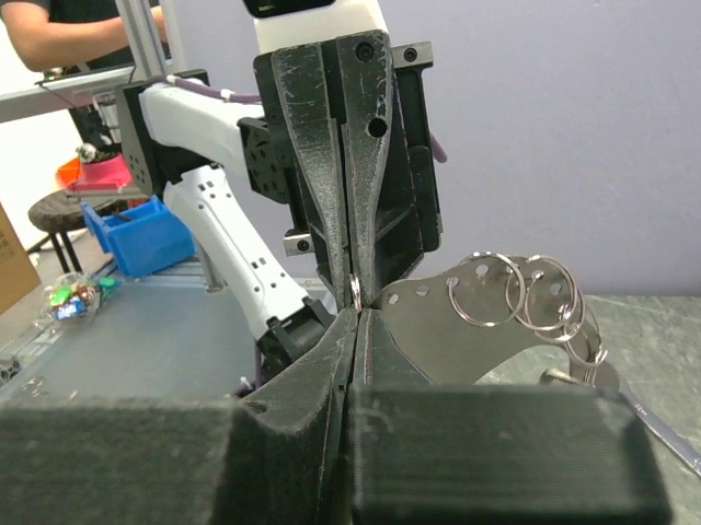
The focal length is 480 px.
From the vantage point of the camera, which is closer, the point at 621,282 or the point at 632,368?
the point at 632,368

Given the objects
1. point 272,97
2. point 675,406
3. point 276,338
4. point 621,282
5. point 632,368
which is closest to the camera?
point 272,97

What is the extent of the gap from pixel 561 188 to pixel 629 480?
2.381 ft

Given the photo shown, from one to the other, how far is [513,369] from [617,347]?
0.151m

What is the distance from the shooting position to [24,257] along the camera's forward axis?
2591 millimetres

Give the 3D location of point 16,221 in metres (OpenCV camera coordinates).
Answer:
(-1.870, -0.231, 2.778)

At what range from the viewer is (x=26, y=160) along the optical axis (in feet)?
9.194

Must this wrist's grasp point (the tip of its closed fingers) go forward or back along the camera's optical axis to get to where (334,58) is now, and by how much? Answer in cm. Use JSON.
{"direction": "forward", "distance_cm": 4.6}

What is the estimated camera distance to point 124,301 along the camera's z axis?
86.8cm

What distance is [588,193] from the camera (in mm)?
676

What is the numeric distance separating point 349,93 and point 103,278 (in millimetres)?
833

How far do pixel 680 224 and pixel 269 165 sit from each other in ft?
2.107

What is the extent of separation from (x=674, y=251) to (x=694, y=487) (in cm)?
38.0

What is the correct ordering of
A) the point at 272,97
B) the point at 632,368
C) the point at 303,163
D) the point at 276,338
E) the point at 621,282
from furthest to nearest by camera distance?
1. the point at 621,282
2. the point at 632,368
3. the point at 276,338
4. the point at 272,97
5. the point at 303,163

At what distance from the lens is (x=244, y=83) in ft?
2.373

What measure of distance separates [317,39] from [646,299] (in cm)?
70.1

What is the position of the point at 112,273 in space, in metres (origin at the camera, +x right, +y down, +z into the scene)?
(-0.457, 0.022, 0.944)

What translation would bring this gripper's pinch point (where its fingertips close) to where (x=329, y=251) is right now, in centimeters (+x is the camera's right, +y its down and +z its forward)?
(-1.2, -2.2, 1.9)

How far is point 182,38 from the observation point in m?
0.707

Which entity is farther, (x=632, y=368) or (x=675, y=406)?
(x=632, y=368)

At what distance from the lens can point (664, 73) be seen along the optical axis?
576 millimetres

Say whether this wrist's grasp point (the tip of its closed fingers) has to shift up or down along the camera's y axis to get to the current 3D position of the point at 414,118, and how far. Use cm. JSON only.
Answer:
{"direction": "up", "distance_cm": 8.7}

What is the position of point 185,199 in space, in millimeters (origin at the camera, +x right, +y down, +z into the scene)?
(-176, -68, 521)

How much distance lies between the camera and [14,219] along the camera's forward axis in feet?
9.082

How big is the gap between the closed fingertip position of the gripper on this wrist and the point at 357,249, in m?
0.028

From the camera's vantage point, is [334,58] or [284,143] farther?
[284,143]

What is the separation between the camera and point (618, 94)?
1.966ft
